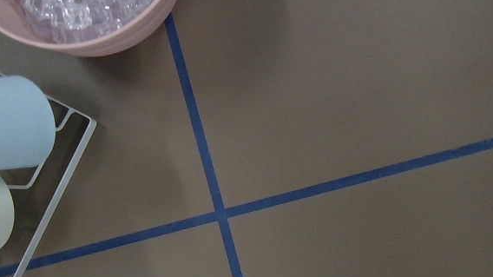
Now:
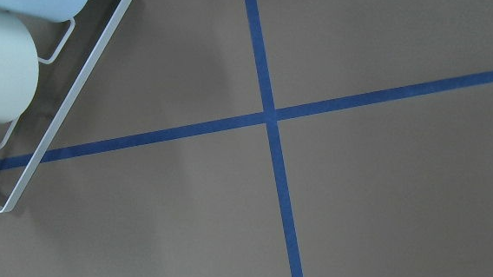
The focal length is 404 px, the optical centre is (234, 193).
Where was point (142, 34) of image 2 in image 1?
[106, 154]
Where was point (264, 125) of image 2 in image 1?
[216, 223]
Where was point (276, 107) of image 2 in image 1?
[225, 206]
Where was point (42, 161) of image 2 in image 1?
[27, 269]
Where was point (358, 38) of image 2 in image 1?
[289, 143]
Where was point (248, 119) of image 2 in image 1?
[202, 219]
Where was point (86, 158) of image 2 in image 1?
[65, 263]
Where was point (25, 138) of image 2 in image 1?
[12, 250]
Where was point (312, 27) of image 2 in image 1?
[249, 136]
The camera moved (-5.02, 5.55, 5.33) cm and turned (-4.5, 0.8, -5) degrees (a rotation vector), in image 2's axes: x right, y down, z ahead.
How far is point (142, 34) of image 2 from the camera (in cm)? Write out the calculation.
Match in image 1: (106, 154)
Lens distortion: small
Without the rotation = (106, 154) rotated by (4.5, -0.8, 5) degrees = (104, 110)
Shift in y = 110 - 34 = 76 px
Pixels from centre = 110 - 193 = -83 px
Depth = (focal length * move down - pixels from centre * move ahead) / shift = (404 * 5.55 - (-83) * 5.33) / 76 = (2242.2 - (-442.39)) / 76 = 2684.59 / 76 = 35.3 cm
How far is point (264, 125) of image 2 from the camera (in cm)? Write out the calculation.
Match in image 1: (216, 223)
Lens distortion: small
Without the rotation = (216, 223) rotated by (4.5, -0.8, 5) degrees = (209, 189)
Shift in y = 189 - 125 = 64 px
Pixels from centre = 189 - 193 = -4 px
Depth = (focal length * move down - pixels from centre * move ahead) / shift = (404 * 5.55 - (-4) * 5.33) / 64 = (2242.2 - (-21.32)) / 64 = 2263.52 / 64 = 35.4 cm
